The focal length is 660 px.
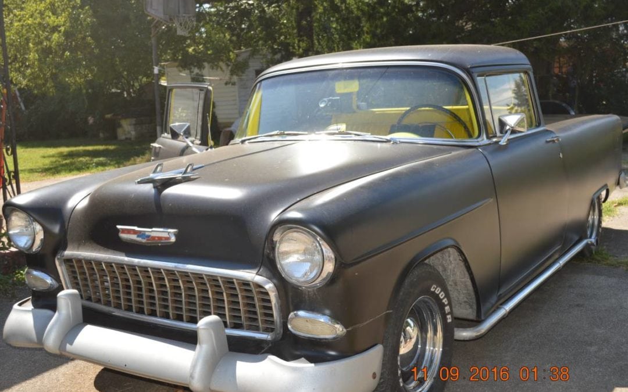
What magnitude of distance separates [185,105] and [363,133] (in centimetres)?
242

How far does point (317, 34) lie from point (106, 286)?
1695 centimetres

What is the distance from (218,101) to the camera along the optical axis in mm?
24609

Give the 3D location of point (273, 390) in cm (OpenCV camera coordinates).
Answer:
(-15, 71, 240)

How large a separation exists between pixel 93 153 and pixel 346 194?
18.0 metres

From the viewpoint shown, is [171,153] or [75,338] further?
[171,153]

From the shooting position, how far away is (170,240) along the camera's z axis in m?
2.77

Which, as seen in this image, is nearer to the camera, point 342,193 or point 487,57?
point 342,193

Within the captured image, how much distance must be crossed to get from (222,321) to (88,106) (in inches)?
973

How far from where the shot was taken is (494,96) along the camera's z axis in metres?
4.12

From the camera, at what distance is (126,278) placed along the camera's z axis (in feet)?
9.84

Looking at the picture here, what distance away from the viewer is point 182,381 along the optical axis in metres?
2.56

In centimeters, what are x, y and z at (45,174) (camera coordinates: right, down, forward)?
(-596, -48, 1462)

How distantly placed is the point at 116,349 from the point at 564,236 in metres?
3.20

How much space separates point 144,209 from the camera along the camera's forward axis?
9.52ft

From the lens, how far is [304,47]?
19062 millimetres

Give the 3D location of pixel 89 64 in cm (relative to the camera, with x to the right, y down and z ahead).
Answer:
(-643, -379, 1895)

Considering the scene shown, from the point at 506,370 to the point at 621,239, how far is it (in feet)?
10.9

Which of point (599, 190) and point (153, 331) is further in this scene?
point (599, 190)

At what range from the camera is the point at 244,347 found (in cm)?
263

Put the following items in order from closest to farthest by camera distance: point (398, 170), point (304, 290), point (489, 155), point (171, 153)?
point (304, 290)
point (398, 170)
point (489, 155)
point (171, 153)

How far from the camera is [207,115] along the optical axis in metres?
5.00

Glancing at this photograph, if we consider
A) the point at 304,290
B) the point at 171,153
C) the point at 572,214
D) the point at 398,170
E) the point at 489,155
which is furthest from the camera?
the point at 171,153
